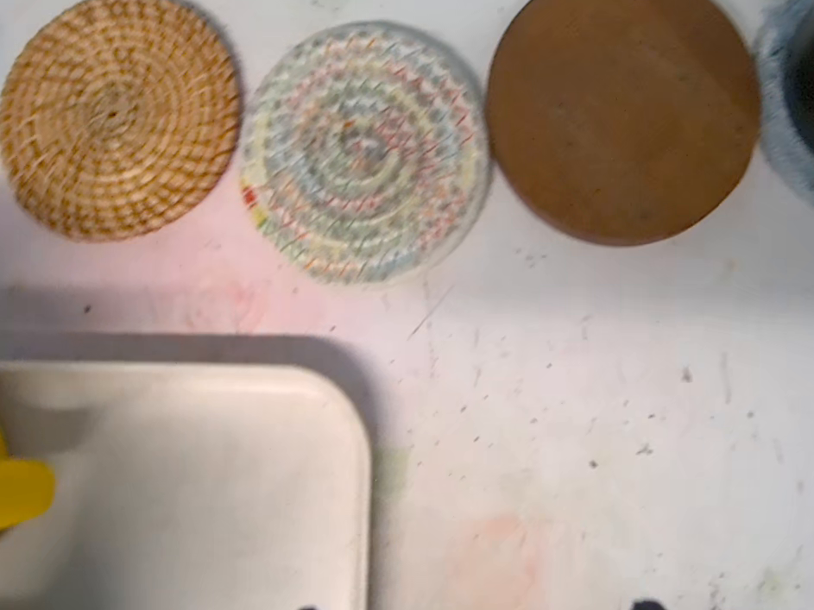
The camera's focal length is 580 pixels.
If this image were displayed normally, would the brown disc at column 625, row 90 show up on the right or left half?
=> Right.
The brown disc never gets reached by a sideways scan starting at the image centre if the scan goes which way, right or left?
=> Left.
